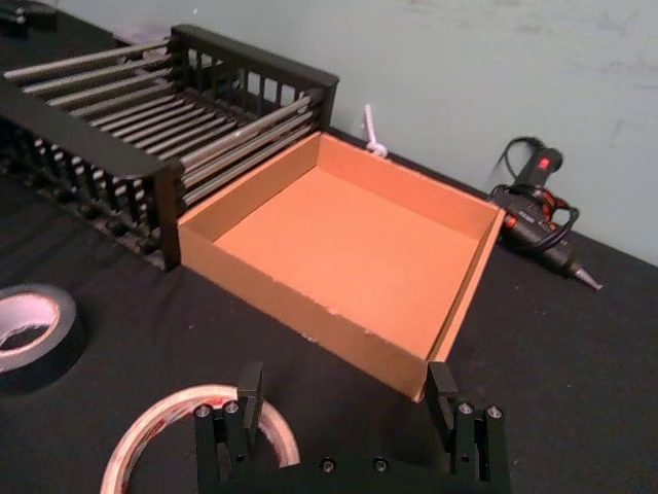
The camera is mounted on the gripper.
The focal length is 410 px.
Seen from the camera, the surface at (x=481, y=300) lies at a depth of 331 millimetres.
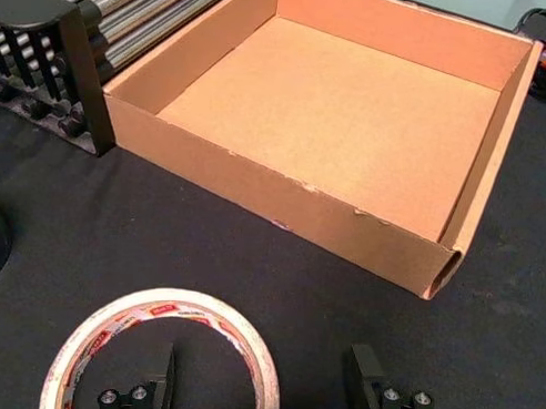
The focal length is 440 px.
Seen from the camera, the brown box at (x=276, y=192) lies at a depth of 214 millimetres.
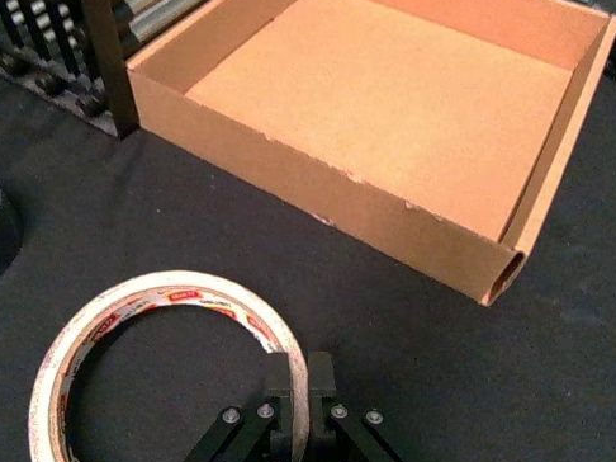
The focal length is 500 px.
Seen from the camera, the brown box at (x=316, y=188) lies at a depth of 222 millimetres.
